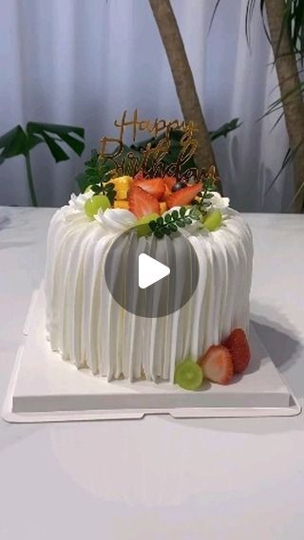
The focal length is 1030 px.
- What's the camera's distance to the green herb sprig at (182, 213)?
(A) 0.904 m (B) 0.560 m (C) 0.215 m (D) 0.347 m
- (A) 0.904 m
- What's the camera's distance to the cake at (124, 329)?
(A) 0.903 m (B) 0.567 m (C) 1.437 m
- (A) 0.903 m
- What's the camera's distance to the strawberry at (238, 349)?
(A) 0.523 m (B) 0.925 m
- (B) 0.925 m
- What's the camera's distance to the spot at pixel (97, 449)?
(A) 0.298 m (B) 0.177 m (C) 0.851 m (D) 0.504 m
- (C) 0.851 m
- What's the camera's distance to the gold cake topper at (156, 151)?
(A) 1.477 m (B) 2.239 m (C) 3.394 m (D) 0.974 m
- (D) 0.974 m
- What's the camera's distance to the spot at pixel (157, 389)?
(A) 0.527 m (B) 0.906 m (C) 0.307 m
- (B) 0.906 m
